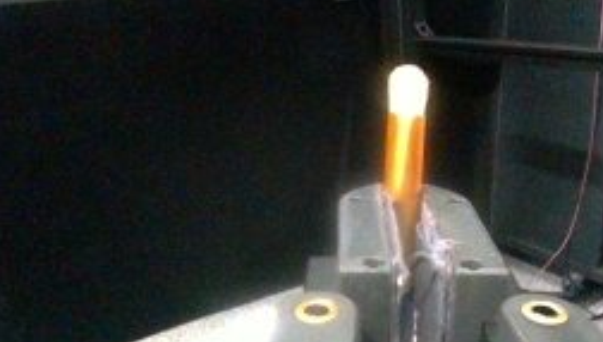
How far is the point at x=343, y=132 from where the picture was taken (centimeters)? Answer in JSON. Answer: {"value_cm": 112.0}
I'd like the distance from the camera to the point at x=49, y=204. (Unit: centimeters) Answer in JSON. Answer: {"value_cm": 82.8}
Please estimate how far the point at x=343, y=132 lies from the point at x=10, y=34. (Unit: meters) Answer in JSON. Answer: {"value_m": 0.613}
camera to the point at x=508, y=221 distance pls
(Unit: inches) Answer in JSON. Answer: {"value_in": 64.0}
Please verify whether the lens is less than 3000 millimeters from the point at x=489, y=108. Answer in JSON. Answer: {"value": true}
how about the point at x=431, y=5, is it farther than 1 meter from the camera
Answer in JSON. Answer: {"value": true}
